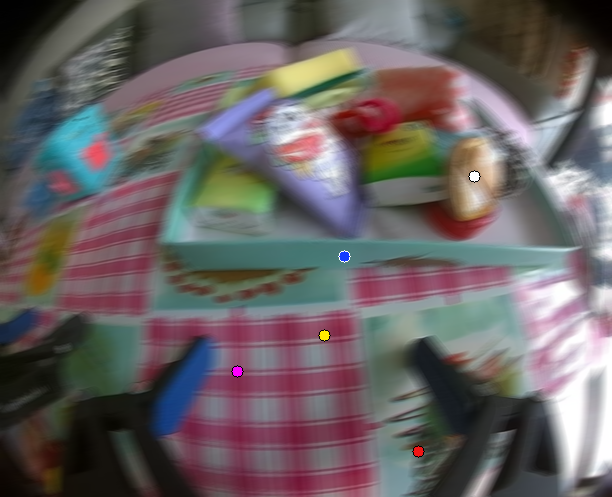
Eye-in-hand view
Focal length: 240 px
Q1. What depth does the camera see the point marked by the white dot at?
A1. 9.6 centimetres.

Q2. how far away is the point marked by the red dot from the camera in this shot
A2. 8.3 centimetres.

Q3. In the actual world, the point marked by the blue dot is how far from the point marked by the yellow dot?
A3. 3.9 centimetres.

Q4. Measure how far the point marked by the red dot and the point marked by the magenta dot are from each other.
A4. 10.1 centimetres.

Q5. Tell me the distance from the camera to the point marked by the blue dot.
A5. 11.1 centimetres.

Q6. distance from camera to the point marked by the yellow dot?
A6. 11.1 centimetres.

